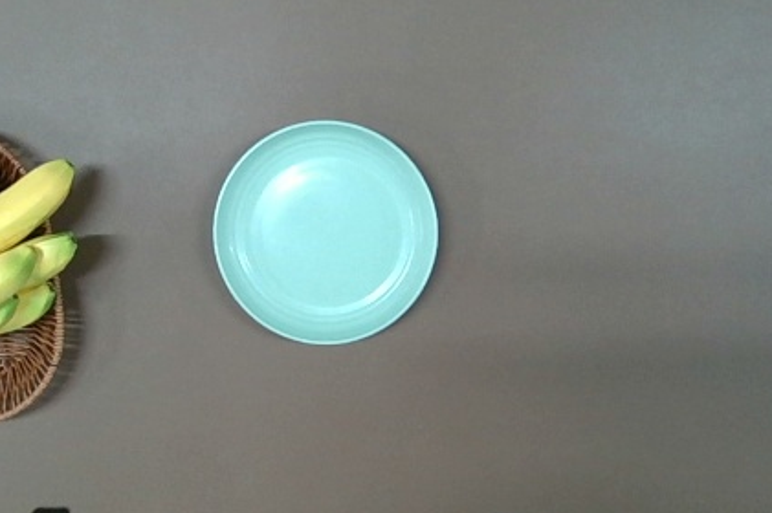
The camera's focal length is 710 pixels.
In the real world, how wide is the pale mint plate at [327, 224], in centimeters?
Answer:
Around 19.9 centimeters across.
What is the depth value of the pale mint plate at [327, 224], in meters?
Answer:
Somewhere near 0.648 meters.
